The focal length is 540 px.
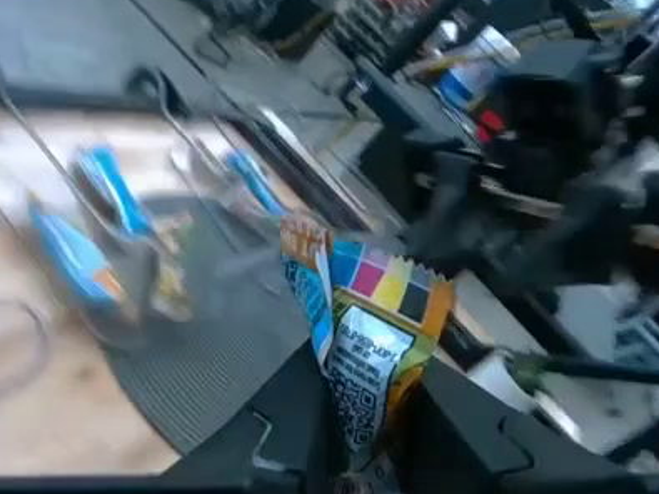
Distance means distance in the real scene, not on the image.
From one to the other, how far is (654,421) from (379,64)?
84.2cm

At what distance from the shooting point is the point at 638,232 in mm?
276

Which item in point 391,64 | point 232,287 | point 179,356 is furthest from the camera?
point 391,64

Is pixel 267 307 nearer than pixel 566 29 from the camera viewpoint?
Yes

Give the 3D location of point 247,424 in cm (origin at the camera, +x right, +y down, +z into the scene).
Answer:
(-1.1, 2.3, 6.9)

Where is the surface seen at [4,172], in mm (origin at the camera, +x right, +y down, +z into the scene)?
(-274, -62, 444)

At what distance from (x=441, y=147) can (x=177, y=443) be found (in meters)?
0.267

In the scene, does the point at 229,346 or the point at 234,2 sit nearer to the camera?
the point at 229,346

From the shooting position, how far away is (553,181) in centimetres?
31.4

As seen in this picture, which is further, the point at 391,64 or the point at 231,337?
the point at 391,64

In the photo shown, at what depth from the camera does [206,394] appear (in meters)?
0.415

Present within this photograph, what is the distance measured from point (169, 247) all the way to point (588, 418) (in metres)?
0.649

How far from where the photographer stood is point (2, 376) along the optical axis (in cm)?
32.0

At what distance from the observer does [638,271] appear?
0.284m

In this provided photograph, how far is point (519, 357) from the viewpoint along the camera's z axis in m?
0.687

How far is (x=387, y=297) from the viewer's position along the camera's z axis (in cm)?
9.0

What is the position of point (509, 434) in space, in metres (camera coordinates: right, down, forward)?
(0.022, 0.023, 0.066)

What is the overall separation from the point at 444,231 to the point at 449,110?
1123 mm

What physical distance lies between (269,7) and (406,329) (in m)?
4.304

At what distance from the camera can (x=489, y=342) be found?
80.7 centimetres

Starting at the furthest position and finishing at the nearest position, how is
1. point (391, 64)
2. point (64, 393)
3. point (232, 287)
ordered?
point (391, 64) > point (232, 287) > point (64, 393)

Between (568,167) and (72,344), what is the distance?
1.113 ft

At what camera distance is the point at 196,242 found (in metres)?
0.551
